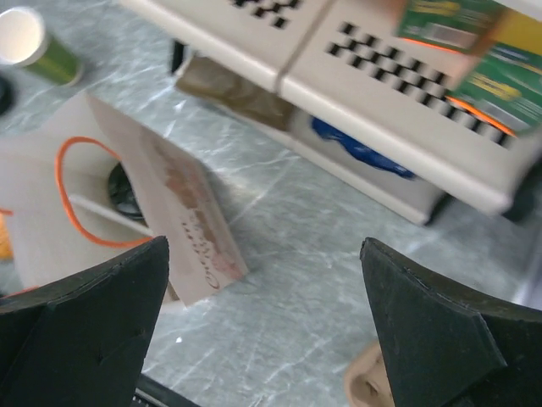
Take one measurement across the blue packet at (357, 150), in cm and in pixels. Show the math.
Actual span ~ 15.8 cm
Edges: (312, 124), (407, 178)
Apparent span = sqrt((407 - 312)**2 + (178 - 124)**2) = 109 px
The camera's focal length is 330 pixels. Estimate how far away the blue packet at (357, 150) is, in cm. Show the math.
Distance = focal length * actual span / apparent span = 330 * 15.8 / 109 = 47.8 cm
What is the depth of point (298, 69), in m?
0.317
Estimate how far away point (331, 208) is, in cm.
52.6
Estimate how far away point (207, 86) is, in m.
0.511
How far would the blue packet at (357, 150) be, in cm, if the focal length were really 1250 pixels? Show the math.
Distance = focal length * actual span / apparent span = 1250 * 15.8 / 109 = 181.2 cm
